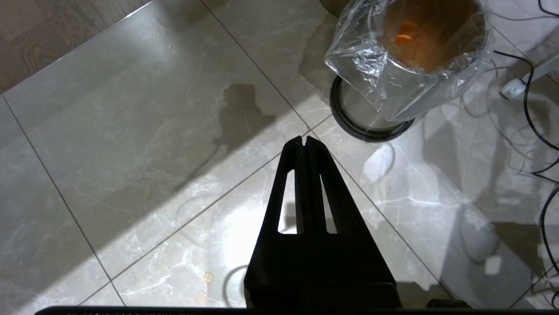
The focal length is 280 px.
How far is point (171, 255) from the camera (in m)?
0.672
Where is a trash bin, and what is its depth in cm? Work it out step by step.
Position in the image: (393, 85)
Endpoints: (334, 70), (483, 70)
Apparent size = 483 - 334 = 149 px
Physical size ≈ 23.3 cm
Depth = focal length × physical size / apparent size = 280 × 23.3 / 149 = 43.8 cm
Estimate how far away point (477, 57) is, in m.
0.438
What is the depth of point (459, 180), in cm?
70.6
